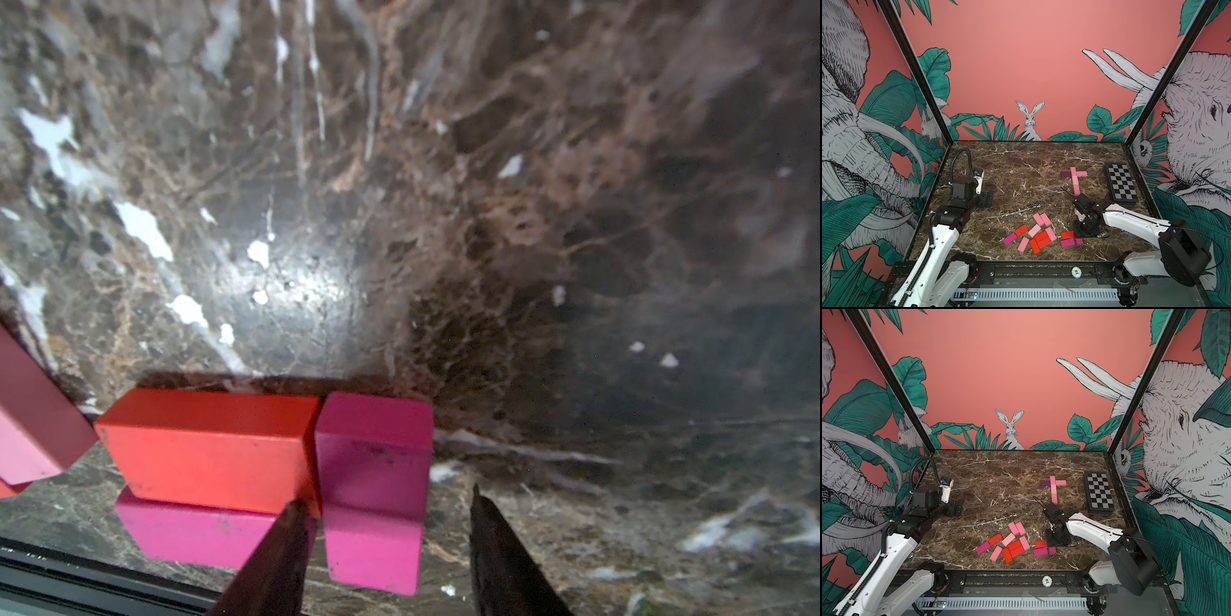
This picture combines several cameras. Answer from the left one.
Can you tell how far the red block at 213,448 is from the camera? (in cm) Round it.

9 centimeters

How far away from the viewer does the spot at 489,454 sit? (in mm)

98 millimeters

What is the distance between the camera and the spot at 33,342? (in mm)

96 millimeters

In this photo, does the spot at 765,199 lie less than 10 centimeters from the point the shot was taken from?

yes

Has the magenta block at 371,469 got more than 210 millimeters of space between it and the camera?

no

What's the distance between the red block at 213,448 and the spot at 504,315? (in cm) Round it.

8 centimeters

